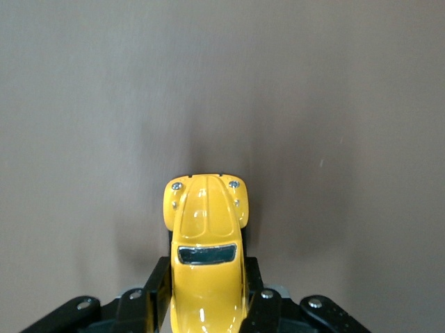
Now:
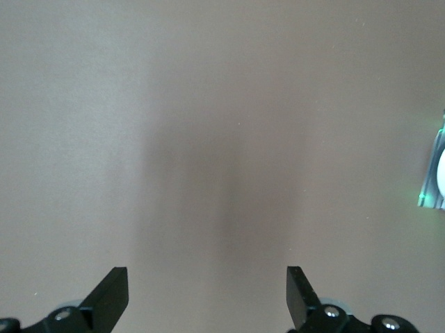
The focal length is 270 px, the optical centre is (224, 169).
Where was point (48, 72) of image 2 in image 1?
out of view
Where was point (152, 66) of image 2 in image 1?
[95, 74]
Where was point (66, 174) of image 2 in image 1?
out of view
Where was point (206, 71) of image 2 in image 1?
[226, 53]
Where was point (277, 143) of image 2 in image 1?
[430, 187]
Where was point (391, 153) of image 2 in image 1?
out of view
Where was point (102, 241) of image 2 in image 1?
out of view
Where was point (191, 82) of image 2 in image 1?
[194, 89]
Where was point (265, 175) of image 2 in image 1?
[410, 267]
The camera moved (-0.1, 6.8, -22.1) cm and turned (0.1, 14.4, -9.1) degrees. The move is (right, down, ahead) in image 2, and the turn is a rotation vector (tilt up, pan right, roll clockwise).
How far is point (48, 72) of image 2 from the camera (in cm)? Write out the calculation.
Same point in image 1: out of view, so can't triangulate
Depth by eye ≈ 30.9 cm
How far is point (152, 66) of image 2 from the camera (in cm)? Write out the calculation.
Same point in image 1: (95, 74)
Lens distortion: small
With the camera's turn undone = (95, 74) rotated by (-0.1, -14.4, 9.1) degrees = (20, 30)
Disparity in x = 20 - 152 = -132 px
Pixels from centre = 20 - 224 = -204 px
Depth = (focal length * move right - pixels from centre * move ahead) / disparity = (270 * (-0.1) - (-204) * (-22.1)) / (-132) = (-27 - 4508.4) / (-132) = -4535.4 / (-132) = 34.4 cm
